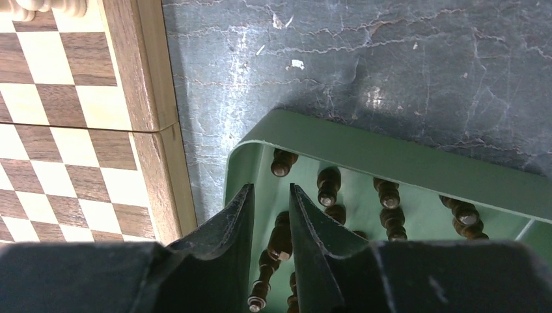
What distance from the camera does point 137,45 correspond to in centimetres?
15.2

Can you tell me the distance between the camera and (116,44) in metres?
0.154

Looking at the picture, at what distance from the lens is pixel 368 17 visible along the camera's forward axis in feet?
0.478

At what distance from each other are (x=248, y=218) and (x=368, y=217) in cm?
11.5

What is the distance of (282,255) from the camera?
7.01 inches

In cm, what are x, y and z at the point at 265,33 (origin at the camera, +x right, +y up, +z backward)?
(-0.5, 7.0, -16.0)

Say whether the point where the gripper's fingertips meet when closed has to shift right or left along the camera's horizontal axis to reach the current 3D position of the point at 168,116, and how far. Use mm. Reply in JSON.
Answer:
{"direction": "left", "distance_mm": 67}

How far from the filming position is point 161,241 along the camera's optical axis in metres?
0.215

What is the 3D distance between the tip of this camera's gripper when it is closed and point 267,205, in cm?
6.2

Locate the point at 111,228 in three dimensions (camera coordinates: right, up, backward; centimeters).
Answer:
(-13.0, -5.7, -22.1)

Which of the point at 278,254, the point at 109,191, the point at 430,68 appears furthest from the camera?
the point at 109,191

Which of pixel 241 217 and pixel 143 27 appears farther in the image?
pixel 143 27

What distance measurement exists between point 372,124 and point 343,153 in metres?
0.051

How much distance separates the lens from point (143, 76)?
15.9 centimetres

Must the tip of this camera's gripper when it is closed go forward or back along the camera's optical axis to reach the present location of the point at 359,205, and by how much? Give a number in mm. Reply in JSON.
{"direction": "forward", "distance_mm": 43}

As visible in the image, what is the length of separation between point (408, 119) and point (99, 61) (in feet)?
0.596

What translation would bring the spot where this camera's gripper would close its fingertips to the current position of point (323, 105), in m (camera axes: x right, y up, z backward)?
(0.031, 0.049, -0.021)

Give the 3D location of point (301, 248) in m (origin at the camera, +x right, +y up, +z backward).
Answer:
(0.008, -0.026, -0.080)

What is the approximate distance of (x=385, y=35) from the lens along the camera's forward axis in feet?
0.484

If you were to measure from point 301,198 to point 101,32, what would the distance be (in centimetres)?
14.1

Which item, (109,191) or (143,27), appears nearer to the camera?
(143,27)

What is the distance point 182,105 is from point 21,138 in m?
0.122

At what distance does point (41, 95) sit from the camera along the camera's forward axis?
180 mm

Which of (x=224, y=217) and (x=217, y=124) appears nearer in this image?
(x=224, y=217)

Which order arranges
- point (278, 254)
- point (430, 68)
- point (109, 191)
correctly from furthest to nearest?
point (109, 191), point (278, 254), point (430, 68)

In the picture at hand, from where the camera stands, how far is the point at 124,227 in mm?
217

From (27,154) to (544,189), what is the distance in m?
0.327
